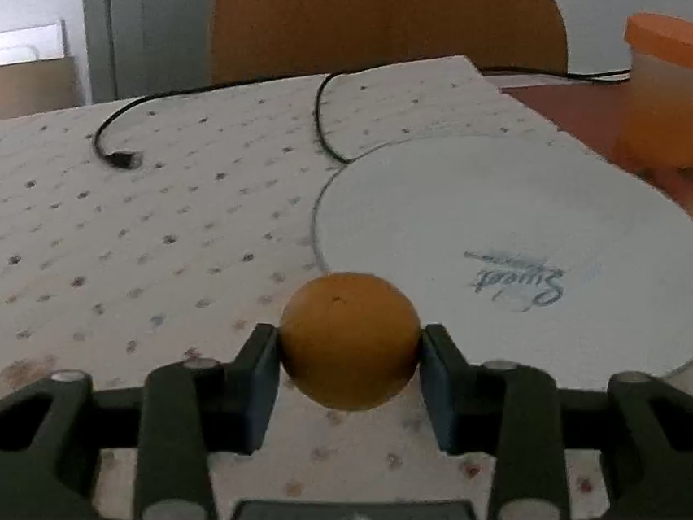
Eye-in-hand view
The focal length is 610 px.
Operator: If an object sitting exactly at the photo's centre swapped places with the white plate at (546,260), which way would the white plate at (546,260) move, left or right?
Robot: Left.
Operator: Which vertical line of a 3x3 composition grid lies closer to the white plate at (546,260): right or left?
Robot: Right.
